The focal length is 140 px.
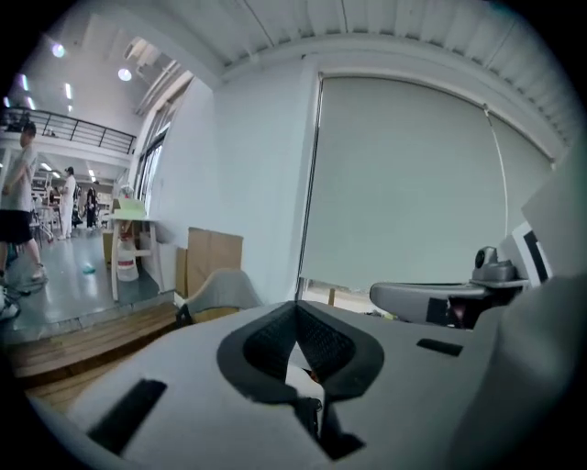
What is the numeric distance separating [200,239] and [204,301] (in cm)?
52.2

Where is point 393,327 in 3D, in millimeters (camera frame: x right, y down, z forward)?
(56, 52, 59)

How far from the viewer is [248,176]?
897 millimetres

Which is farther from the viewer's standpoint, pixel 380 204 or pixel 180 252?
pixel 180 252

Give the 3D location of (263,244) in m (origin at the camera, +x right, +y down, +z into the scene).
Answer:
(-0.192, 0.067, 0.859)

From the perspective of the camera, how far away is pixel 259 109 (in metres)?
0.868

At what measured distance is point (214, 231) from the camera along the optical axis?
99.2 centimetres

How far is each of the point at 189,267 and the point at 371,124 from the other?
6.328 ft

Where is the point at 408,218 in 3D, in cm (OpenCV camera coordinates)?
(74.2, -10.4, 74.5)

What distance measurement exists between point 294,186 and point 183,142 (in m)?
1.677

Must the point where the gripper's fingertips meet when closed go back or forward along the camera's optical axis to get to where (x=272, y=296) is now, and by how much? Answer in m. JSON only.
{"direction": "forward", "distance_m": 0.735}

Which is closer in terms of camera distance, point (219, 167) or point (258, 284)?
point (258, 284)

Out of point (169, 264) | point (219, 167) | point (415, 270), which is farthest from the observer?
point (169, 264)

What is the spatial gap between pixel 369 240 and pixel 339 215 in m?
0.258

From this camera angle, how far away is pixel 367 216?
84.1 centimetres

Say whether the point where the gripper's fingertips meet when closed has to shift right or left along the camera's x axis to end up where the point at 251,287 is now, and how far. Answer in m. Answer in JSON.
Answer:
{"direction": "left", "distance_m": 0.298}

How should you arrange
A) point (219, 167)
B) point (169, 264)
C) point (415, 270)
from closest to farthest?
point (415, 270)
point (219, 167)
point (169, 264)

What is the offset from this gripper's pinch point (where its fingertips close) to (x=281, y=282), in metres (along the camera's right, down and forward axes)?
(-0.088, 0.243, 0.709)

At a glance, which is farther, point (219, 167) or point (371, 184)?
point (219, 167)

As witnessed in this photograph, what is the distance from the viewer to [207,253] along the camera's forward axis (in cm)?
100.5

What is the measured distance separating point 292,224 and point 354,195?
0.471 meters

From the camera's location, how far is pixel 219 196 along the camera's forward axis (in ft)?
3.267

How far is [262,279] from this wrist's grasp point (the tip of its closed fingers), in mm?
826

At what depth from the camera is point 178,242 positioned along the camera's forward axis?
4.054 feet

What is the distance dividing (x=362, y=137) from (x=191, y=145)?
5.620 ft

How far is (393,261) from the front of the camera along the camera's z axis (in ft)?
2.546

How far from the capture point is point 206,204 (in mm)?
1052
